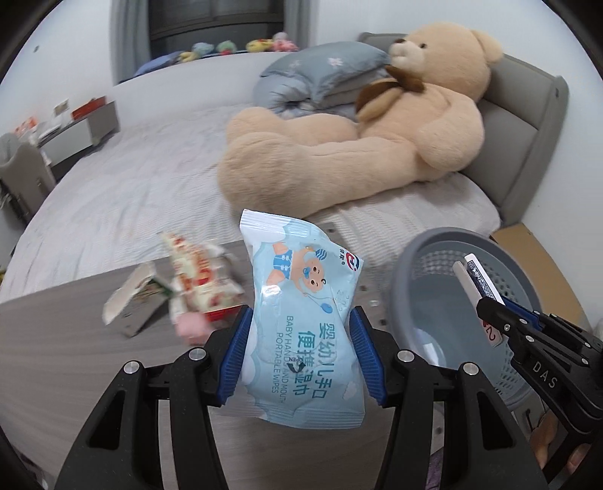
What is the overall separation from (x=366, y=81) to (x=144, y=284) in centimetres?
114.5

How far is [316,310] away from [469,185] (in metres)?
0.890

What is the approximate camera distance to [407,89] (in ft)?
1.865

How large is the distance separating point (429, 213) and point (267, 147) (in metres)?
0.446

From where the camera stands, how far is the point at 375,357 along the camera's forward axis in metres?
0.077

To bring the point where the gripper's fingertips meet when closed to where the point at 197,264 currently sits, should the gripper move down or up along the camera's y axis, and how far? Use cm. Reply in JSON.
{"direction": "up", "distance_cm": 2.5}

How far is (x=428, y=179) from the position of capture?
0.615 meters

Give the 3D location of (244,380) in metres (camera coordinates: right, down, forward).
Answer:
(-0.025, 0.055, 0.086)

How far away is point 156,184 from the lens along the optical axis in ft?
1.901

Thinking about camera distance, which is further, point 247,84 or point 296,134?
point 247,84

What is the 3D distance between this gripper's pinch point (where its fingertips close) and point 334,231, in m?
0.197

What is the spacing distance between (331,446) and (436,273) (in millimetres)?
307

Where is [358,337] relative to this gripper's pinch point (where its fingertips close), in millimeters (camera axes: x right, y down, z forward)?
(26, 4, -33)

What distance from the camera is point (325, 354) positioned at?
91 millimetres

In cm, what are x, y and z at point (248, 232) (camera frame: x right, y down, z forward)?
(-2.8, -1.0, 11.8)

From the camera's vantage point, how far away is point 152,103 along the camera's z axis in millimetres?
1104

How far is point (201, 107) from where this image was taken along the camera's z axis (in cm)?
127.4

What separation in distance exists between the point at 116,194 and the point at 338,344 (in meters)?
0.795

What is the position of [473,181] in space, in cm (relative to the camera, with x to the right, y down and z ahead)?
(68.5, -28.3, 70.3)

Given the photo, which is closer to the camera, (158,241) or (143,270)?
(143,270)

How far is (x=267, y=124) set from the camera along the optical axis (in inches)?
21.77

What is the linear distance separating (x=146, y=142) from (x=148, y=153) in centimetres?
21.2

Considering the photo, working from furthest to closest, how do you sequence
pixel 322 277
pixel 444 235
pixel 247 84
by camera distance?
pixel 247 84 > pixel 444 235 > pixel 322 277

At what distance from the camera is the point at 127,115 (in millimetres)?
1073

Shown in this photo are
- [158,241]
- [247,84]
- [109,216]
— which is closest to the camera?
[158,241]

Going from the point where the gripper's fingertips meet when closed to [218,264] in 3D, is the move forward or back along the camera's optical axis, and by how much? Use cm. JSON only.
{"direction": "forward", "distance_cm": 7.2}

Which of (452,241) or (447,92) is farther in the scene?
(447,92)
